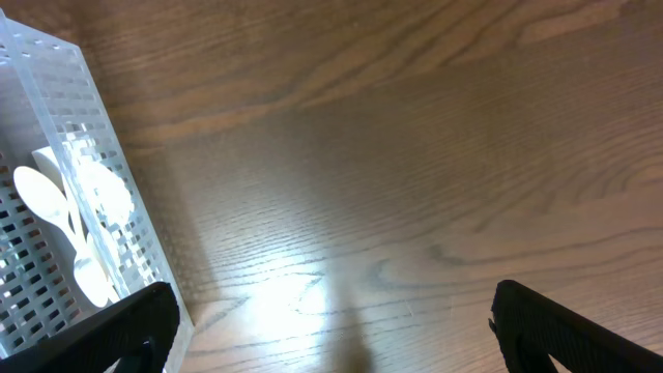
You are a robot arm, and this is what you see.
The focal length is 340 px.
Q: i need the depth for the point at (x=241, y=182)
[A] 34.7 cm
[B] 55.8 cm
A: [A] 34.7 cm
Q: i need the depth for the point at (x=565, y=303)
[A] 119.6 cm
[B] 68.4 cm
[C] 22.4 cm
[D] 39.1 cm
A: [D] 39.1 cm
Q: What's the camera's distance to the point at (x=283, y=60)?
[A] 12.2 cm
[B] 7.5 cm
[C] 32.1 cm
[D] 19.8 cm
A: [C] 32.1 cm
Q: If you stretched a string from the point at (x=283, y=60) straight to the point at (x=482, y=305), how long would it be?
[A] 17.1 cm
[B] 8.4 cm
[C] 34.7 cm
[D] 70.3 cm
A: [C] 34.7 cm
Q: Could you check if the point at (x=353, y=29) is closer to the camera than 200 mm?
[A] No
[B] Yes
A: [A] No
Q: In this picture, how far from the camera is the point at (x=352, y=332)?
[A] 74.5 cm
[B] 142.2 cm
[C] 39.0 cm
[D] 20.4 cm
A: [C] 39.0 cm
